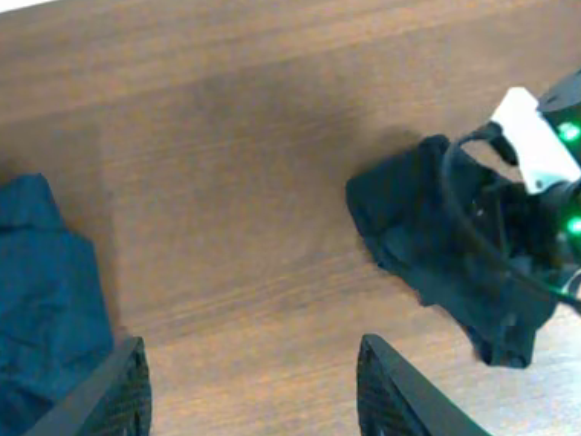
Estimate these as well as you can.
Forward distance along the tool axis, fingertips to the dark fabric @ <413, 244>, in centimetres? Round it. 33 cm
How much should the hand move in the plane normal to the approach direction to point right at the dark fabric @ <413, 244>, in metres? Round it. right 0.15 m; down 0.19 m
